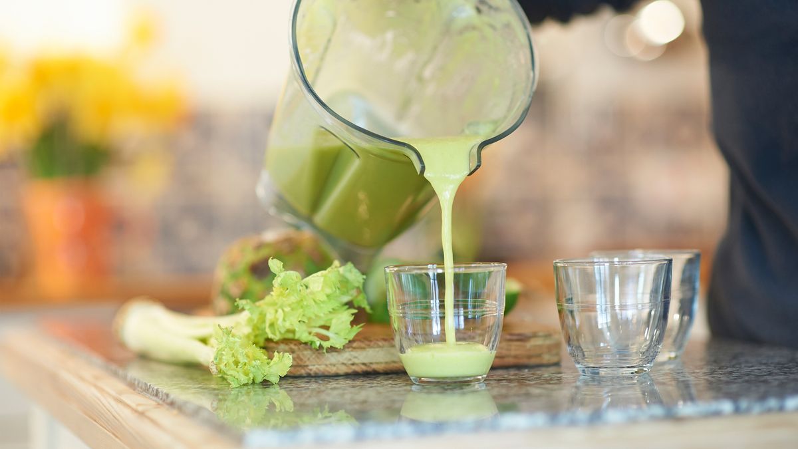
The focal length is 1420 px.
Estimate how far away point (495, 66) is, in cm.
111.3
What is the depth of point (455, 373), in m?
0.944
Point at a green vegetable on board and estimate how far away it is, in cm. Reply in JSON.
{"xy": [251, 326], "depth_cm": 102.0}
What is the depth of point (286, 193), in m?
1.157
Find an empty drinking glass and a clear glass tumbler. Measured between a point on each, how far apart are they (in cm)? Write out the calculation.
Empty drinking glass: at (613, 312), depth ≈ 94.6 cm
Clear glass tumbler: at (431, 317), depth ≈ 94.8 cm
Gap in the image plane ≈ 12.1 cm
Depth gap = 94.8 − 94.6 = 0.2 cm
Straight-line distance = √(gap in the image plane² + depth gap²) = √(12.1² + 0.2²) = 12.1 cm
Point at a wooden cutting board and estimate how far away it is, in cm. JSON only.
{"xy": [388, 361], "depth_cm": 102.7}
